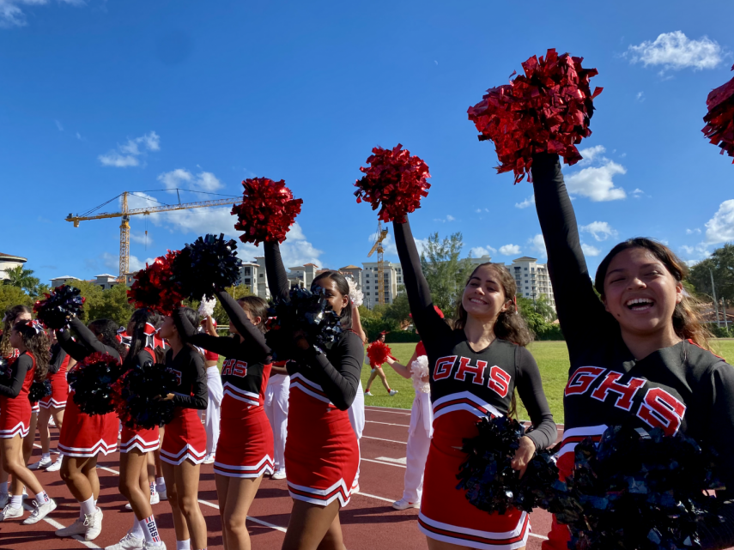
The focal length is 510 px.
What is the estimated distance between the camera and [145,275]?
12.2 ft

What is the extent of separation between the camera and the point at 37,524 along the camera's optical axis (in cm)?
497

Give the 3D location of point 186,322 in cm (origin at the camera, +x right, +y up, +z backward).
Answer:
(-129, -34, -362)

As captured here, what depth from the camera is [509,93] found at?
1854 mm

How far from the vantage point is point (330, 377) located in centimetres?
232

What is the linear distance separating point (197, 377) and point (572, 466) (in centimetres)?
294

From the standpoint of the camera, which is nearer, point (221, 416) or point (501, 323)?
point (501, 323)

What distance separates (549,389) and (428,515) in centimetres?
1417

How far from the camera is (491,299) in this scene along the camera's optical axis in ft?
8.76

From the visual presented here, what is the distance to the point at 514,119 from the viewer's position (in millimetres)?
1862

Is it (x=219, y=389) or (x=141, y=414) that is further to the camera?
(x=219, y=389)

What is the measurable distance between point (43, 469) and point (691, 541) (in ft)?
27.6

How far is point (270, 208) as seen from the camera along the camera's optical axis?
3394mm

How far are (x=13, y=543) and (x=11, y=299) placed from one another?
3464 cm

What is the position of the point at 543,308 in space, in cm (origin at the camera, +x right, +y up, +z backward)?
(2224, -421, -6417)

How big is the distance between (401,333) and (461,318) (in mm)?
45194

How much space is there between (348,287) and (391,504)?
333 cm

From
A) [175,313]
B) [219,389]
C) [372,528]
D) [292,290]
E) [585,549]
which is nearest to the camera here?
[585,549]

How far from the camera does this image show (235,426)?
346 cm

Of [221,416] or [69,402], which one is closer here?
[221,416]

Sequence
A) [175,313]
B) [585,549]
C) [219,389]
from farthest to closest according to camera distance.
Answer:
[219,389], [175,313], [585,549]

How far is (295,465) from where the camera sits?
8.79ft

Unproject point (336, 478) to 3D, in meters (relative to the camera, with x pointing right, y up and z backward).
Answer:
(-0.16, -1.06, -2.65)
